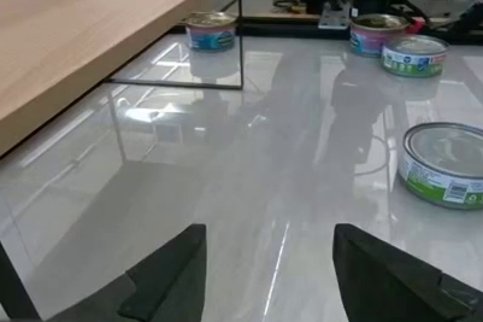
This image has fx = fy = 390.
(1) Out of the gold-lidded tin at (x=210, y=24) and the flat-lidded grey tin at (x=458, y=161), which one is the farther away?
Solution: the gold-lidded tin
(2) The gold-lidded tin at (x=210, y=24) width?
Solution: 7.7 cm
